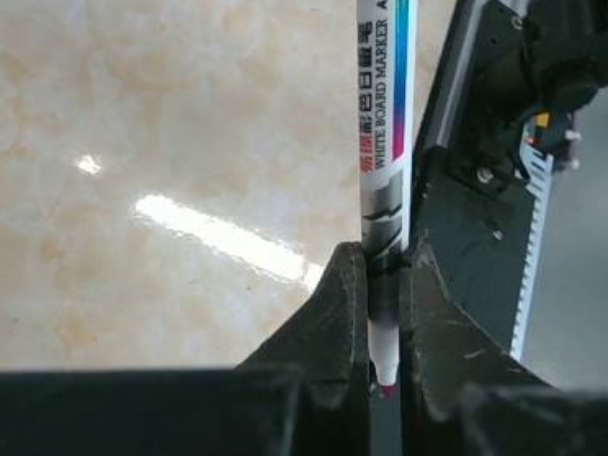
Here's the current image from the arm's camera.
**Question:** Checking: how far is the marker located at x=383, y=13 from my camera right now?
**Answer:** 4.1 inches

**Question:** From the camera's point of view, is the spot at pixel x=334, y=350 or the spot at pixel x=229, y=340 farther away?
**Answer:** the spot at pixel x=229, y=340

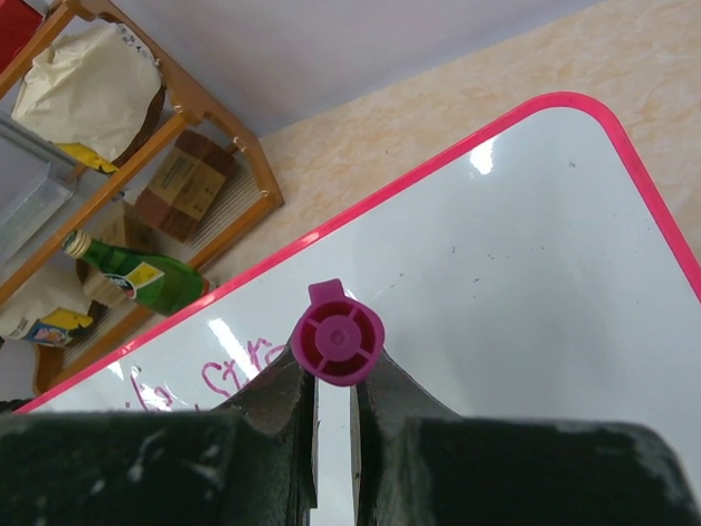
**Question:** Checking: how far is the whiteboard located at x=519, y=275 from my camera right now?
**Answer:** 7.4 inches

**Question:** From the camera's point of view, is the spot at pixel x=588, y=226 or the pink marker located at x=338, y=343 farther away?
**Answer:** the spot at pixel x=588, y=226

